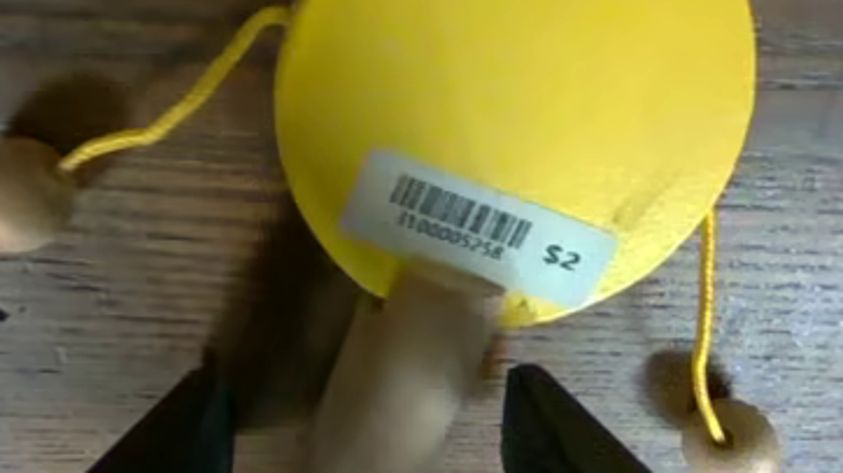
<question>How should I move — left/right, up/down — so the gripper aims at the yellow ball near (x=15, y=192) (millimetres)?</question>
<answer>38 mm left / 31 mm up</answer>
